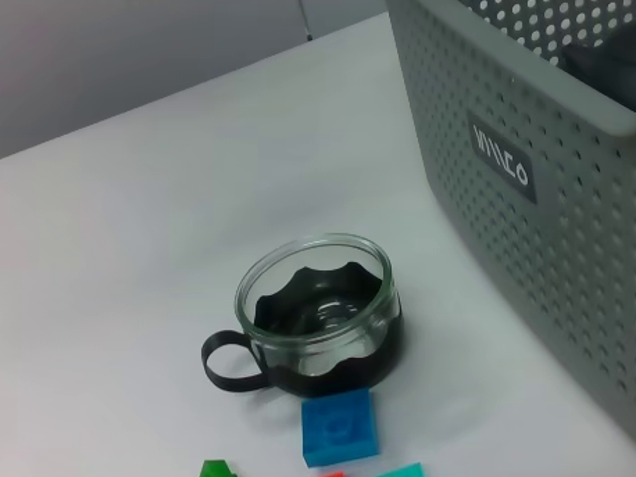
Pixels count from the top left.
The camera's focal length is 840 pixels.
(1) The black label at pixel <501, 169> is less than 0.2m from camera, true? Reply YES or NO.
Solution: NO
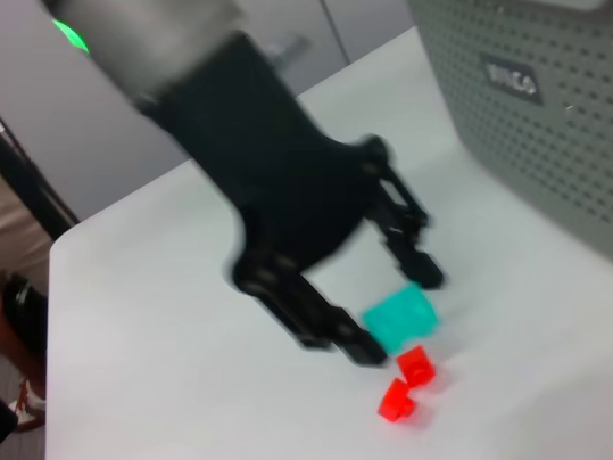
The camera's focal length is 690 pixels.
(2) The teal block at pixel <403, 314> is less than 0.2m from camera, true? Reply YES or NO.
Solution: NO
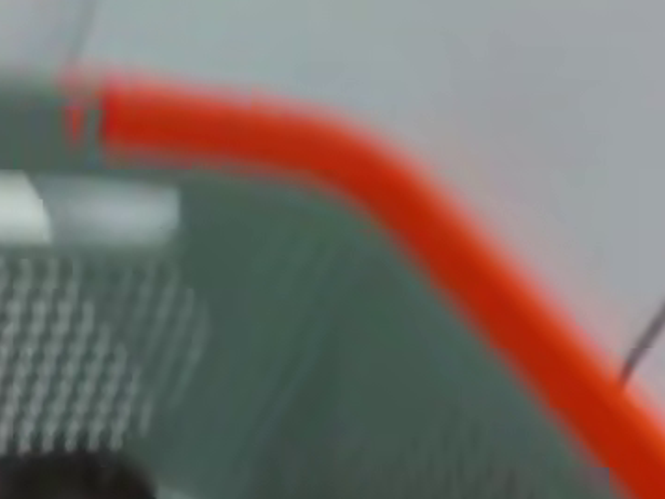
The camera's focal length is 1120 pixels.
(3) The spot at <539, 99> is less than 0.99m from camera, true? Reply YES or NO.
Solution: YES
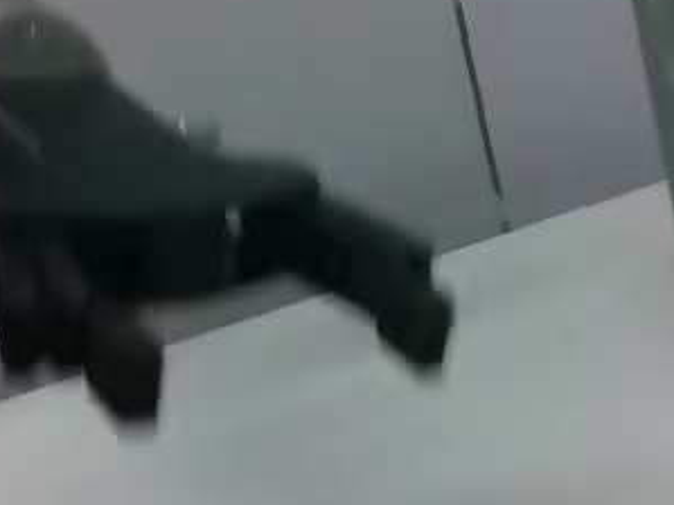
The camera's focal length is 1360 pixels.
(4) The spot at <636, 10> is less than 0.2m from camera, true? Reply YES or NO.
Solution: NO
